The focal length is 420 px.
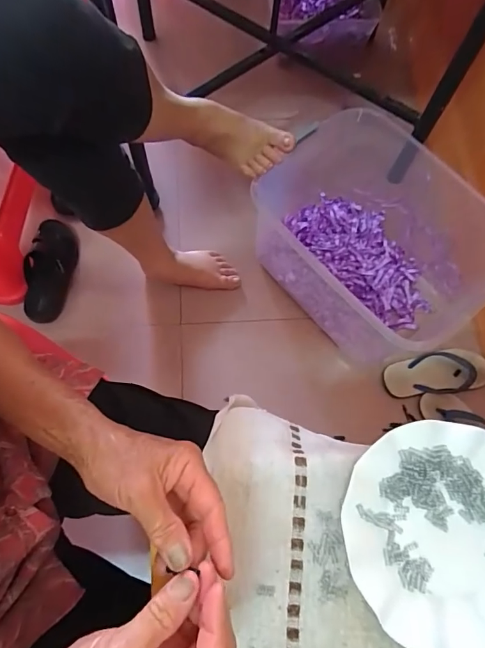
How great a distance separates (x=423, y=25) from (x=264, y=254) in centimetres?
84.5

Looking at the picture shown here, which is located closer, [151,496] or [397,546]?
[151,496]

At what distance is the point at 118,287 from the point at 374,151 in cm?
72.5

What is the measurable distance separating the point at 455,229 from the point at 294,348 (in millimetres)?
488

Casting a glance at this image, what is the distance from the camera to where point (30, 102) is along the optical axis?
0.451 meters

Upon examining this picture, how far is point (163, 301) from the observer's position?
38.29 inches

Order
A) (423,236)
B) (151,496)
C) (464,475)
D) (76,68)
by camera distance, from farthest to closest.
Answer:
(423,236) → (76,68) → (464,475) → (151,496)

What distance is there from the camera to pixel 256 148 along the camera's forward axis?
764 millimetres

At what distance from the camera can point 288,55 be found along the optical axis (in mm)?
1021

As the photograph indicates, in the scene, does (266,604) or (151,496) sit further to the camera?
(266,604)

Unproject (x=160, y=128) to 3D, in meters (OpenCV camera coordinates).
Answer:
(-0.123, -0.291, 0.641)

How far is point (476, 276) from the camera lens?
103.5 centimetres

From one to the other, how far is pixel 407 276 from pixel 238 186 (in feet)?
1.453

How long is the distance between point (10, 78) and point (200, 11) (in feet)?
2.640

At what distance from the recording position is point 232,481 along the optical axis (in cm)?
38.9

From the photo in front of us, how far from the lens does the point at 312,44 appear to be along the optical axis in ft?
3.697

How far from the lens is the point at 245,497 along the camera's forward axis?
1.253ft

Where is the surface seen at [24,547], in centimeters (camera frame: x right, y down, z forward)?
(-19.6, 20.0, 37.2)

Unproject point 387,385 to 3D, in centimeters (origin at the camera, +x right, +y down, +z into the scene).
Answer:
(31.6, 13.4, 92.6)

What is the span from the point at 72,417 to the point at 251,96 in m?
1.073

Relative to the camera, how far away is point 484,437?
1.294 feet

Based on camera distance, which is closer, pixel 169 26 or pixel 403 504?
pixel 403 504

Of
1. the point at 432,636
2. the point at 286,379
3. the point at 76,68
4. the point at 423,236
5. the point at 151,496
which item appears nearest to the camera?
the point at 151,496
